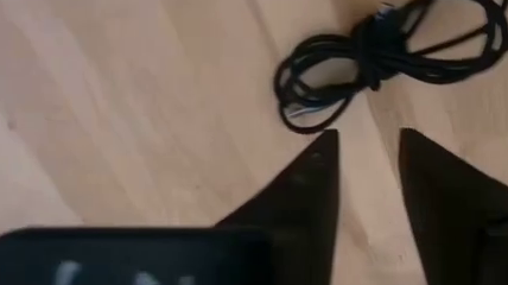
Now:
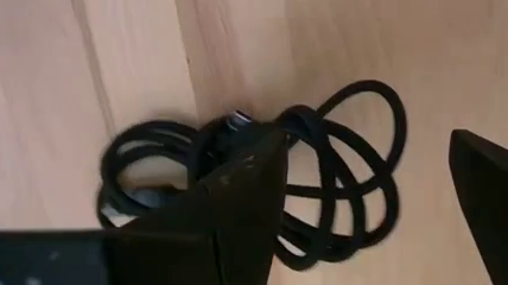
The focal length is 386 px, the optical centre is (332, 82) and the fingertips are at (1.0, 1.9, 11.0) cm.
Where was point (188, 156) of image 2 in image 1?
[352, 48]
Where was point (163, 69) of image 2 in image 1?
out of view
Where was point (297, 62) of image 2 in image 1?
out of view
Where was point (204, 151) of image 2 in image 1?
[366, 39]
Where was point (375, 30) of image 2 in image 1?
out of view
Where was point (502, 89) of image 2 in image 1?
out of view
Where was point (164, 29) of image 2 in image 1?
out of view
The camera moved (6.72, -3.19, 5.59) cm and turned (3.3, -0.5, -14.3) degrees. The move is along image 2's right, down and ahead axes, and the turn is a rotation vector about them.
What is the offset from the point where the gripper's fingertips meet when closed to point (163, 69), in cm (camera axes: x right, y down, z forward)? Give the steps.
In image 1: out of view, so can't triangulate
Depth ~ 15.5 cm
Right of the camera = (x - centre x) * depth / focal length = (163 - 332) * 15.5 / 386 = -6.8 cm
Down from the camera = (y - centre y) * depth / focal length = (69 - 82) * 15.5 / 386 = -0.5 cm
From the fingertips = (right, down, depth) - fingertips = (-6.8, -0.5, 15.5) - (1.0, 1.9, 11.0) = (-7.8, -2.4, 4.5) cm
Would the fingertips close on that exact spot? no
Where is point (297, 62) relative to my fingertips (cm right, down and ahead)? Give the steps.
In image 1: out of view, so can't triangulate
Depth ~ 15.0 cm
Right of the camera = (x - centre x) * depth / focal length = (297 - 332) * 15.0 / 386 = -1.4 cm
Down from the camera = (y - centre y) * depth / focal length = (62 - 82) * 15.0 / 386 = -0.8 cm
From the fingertips = (right, down, depth) - fingertips = (-1.4, -0.8, 15.0) - (1.0, 1.9, 11.0) = (-2.4, -2.7, 4.0) cm
Would the fingertips close on that exact spot? no
